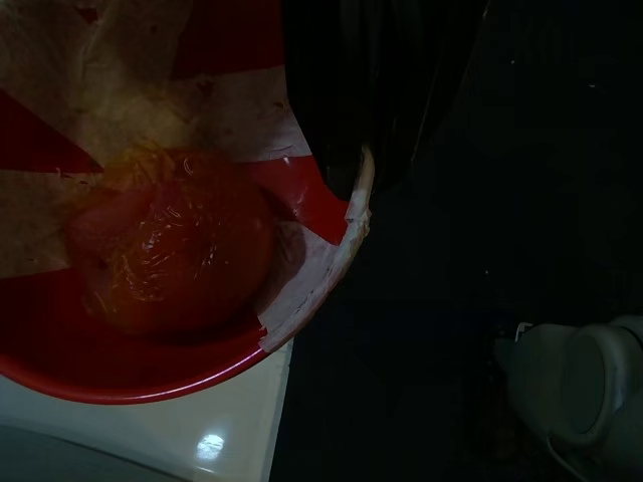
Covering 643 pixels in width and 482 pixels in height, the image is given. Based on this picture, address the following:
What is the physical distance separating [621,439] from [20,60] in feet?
1.188

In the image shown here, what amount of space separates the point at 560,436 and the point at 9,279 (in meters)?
0.361

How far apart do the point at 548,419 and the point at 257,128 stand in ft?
1.088

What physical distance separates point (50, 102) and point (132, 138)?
2.9 cm

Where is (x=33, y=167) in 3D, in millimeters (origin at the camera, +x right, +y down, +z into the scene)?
(-104, -29, 142)

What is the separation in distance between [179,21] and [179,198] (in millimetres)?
66

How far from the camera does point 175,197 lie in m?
0.137

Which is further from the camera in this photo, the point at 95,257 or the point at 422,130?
the point at 95,257

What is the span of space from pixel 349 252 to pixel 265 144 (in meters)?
0.095

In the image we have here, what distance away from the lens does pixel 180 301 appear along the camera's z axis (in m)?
0.127

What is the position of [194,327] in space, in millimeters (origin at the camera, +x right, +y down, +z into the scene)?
(-40, 25, 124)

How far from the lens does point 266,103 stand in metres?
0.156

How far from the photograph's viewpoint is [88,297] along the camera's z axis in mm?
132

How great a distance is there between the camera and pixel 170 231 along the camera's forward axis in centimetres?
13.3

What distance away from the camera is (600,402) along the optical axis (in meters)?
0.268

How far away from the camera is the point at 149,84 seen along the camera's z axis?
0.156 meters

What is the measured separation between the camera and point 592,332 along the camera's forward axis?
296 millimetres

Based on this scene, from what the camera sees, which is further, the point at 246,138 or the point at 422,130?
the point at 246,138

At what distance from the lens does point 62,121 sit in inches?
5.95

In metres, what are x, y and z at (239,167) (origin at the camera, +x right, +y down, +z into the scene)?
(-0.032, -0.032, 0.156)
